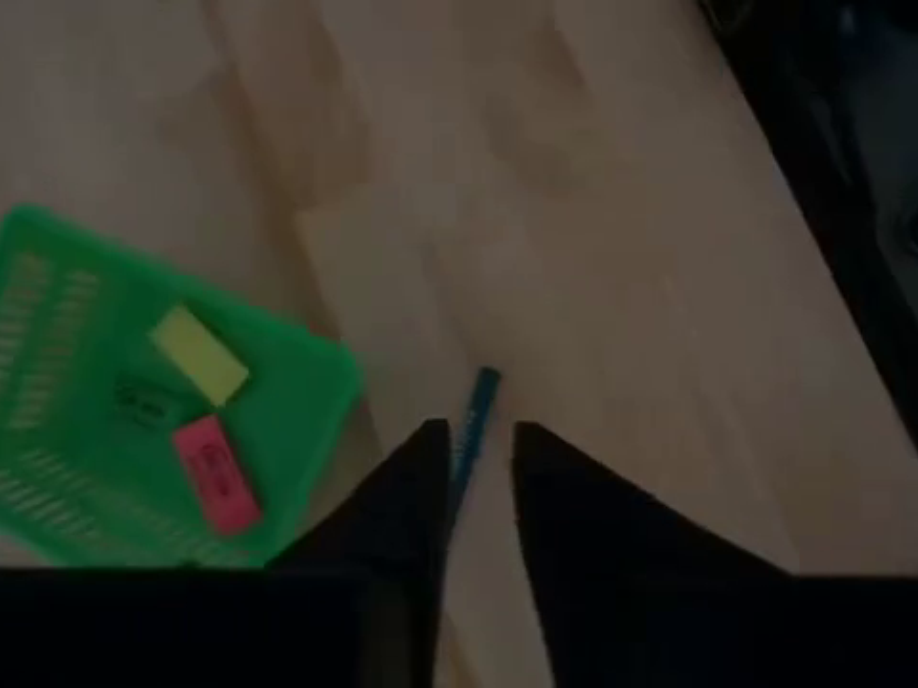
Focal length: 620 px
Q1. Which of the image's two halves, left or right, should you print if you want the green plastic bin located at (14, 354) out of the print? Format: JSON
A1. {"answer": "right"}

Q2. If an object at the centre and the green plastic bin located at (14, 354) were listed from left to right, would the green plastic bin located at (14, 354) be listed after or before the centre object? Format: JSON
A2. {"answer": "before"}

